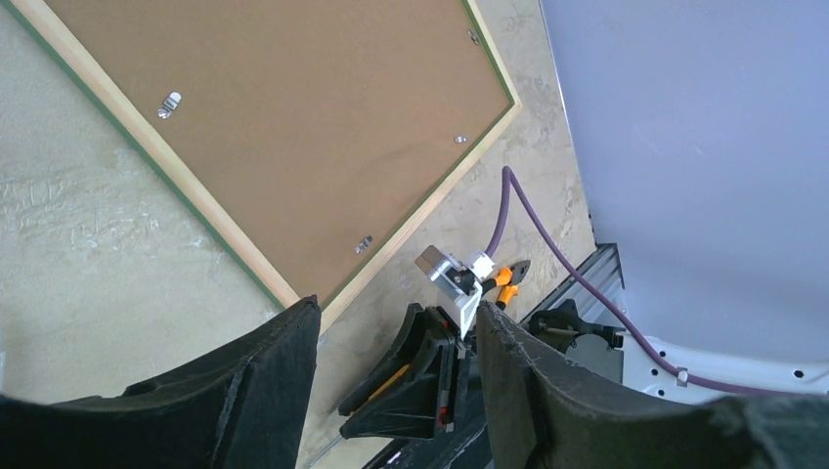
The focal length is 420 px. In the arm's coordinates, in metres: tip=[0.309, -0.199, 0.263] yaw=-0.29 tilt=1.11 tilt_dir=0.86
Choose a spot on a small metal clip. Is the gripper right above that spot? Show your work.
Small metal clip: pixel (174, 98)
Going straight down, the gripper lands at: (209, 294)
Error right in the image: about -0.038 m
Error up in the image: about 0.151 m
Image right, in the arm's axes = (cos(yaw), sin(yaw)) = (cos(-0.29), sin(-0.29)) = (0.958, -0.286)
Image up, in the arm's axes = (-sin(yaw), cos(yaw)) = (0.286, 0.958)
Move = error right * image right + error up * image up = -0.038 * (0.958, -0.286) + 0.151 * (0.286, 0.958) = (0.007, 0.156) m
Target = tip + move = (0.309, -0.199) + (0.007, 0.156) = (0.316, -0.043) m
Length of the move = sqrt(0.007^2 + 0.156^2) = 0.156 m
Lined up (within 0.02 m)? 0.156 >= 0.02, so no
